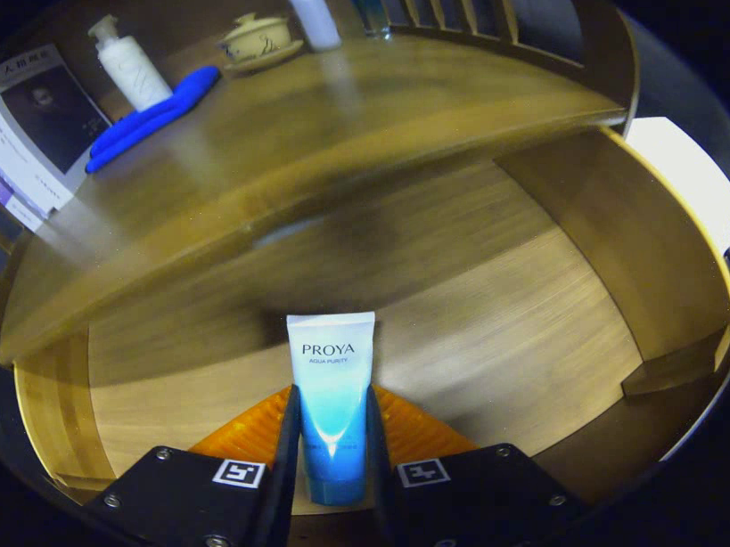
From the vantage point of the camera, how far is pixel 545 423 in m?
0.13

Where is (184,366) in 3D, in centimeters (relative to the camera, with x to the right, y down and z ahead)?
(-14.3, 8.8, 19.2)

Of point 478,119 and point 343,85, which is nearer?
point 478,119

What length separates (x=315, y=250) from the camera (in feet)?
0.74

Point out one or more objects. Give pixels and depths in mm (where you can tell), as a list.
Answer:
- blue tube (332, 399): 129 mm
- open drawer (511, 309): 174 mm
- white pump bottle (131, 64)
- saucer (272, 59): 188 mm
- table (376, 104): 119 mm

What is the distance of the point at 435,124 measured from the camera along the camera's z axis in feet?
0.34

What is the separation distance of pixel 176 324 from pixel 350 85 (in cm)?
25.1

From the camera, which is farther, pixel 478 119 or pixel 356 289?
pixel 356 289

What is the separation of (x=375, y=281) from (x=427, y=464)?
0.15 metres

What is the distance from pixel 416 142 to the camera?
0.320 ft

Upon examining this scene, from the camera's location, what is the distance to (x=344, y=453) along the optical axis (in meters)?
0.12

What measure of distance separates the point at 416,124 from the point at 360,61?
132 mm

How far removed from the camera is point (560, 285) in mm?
173

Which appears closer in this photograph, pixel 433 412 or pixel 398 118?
pixel 398 118

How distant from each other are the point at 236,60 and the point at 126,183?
177 mm

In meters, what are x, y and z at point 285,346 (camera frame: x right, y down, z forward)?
(-0.053, 0.058, 0.189)

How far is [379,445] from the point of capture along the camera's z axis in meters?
0.09

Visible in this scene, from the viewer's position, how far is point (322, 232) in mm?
233
